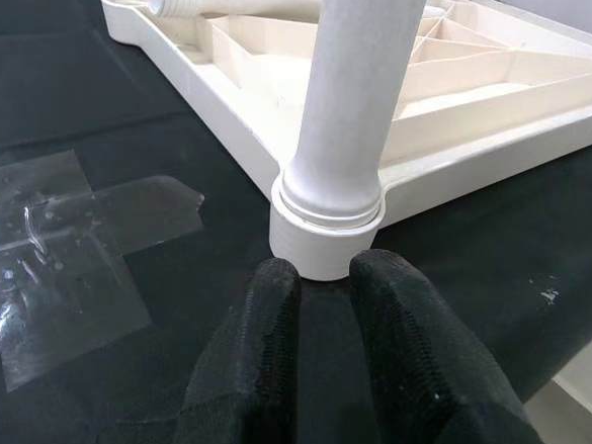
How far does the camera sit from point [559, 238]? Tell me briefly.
24.0 centimetres.
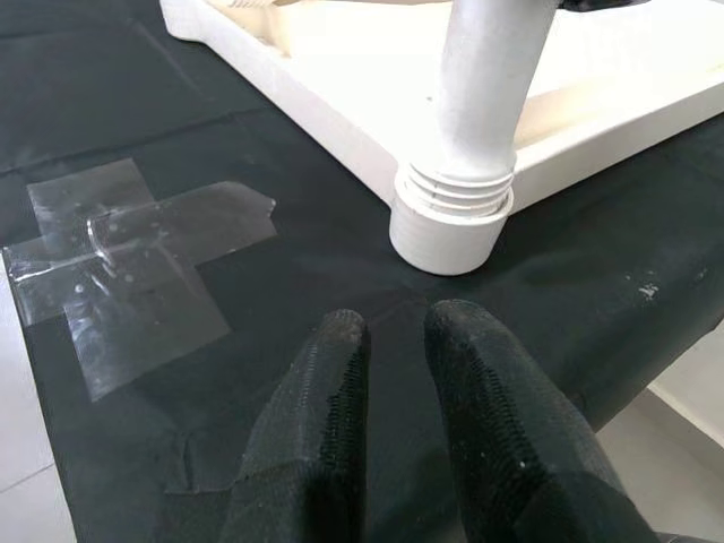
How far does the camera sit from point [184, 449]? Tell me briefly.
15.4 centimetres.
